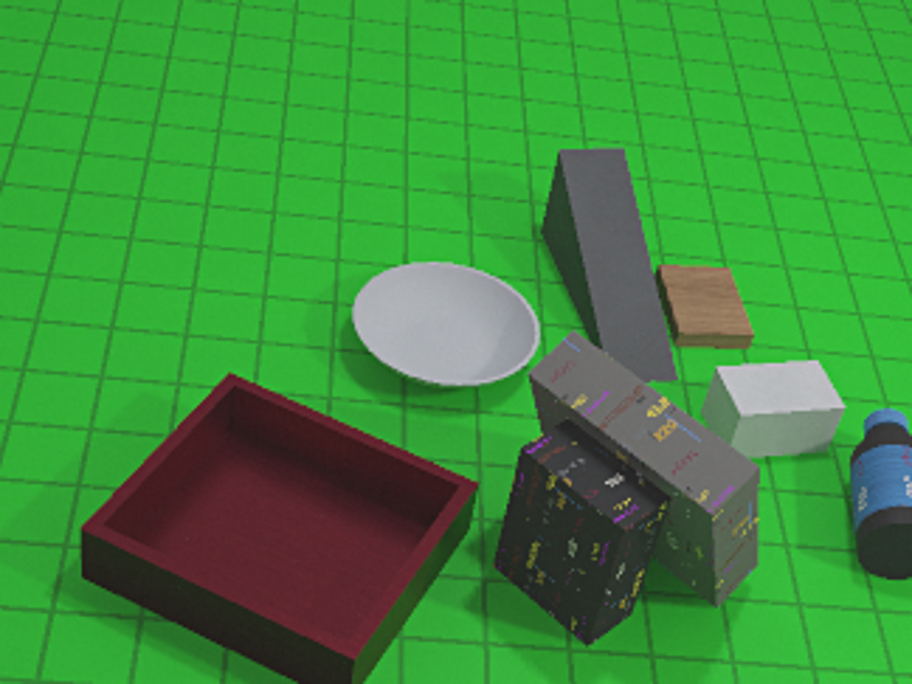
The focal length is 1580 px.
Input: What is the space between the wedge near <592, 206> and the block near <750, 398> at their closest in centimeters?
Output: ~3 cm
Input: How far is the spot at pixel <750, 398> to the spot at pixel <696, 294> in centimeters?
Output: ~15 cm
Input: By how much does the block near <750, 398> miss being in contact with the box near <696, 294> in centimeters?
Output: ~6 cm
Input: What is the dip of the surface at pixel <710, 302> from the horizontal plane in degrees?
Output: ~0°
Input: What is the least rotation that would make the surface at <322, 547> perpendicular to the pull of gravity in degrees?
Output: ~0°
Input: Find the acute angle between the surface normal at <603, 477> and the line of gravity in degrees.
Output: ~0°
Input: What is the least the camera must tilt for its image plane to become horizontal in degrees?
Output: ~50°
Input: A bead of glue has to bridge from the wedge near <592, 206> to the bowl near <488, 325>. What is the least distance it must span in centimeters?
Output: ~5 cm
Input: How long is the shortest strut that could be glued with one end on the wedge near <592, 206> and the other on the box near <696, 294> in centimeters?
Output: ~1 cm
